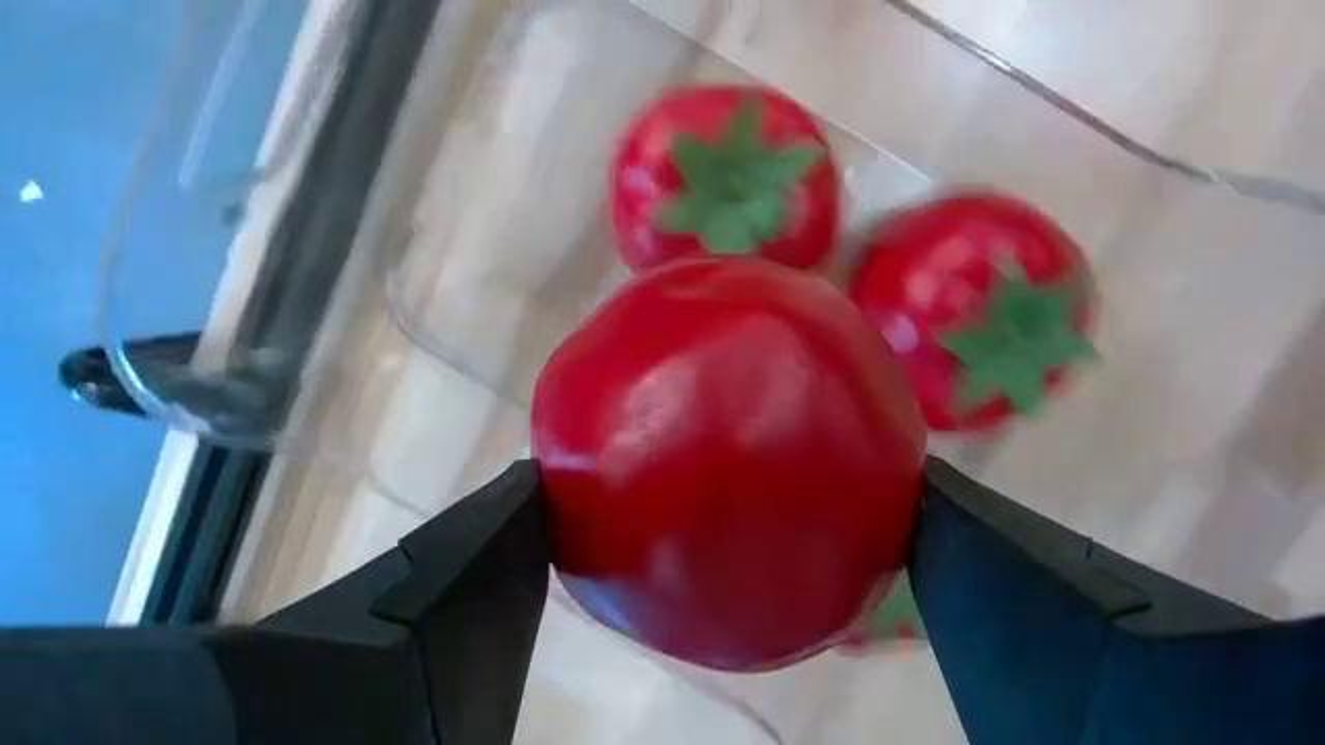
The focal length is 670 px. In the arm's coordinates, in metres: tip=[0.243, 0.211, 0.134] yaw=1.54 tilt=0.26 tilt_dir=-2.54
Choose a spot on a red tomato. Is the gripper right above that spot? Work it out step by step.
Red tomato: pixel (729, 425)
Spot straight below the gripper: (728, 495)
Error right in the picture ~ 0.001 m
Error up in the picture ~ 0.016 m
Picture right, in the arm's axes = (cos(yaw), sin(yaw)) = (cos(1.54), sin(1.54)) = (0.031, 1.000)
Picture up, in the arm's axes = (-sin(yaw), cos(yaw)) = (-1.000, 0.031)
Move = error right * picture right + error up * picture up = 0.001 * (0.031, 1.000) + 0.016 * (-1.000, 0.031) = (-0.016, 0.001) m
New position = tip + move = (0.243, 0.211) + (-0.016, 0.001) = (0.227, 0.212) m
Distance to move = sqrt((-0.016)**2 + 0.001**2) = 0.016 m
Lined up (within 0.02 m)? 0.016 < 0.02, so yes
